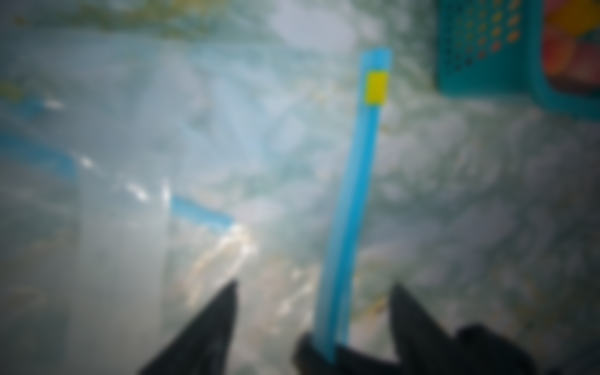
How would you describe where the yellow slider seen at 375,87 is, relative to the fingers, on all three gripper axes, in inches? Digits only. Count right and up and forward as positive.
[1.3, 3.0, 2.0]

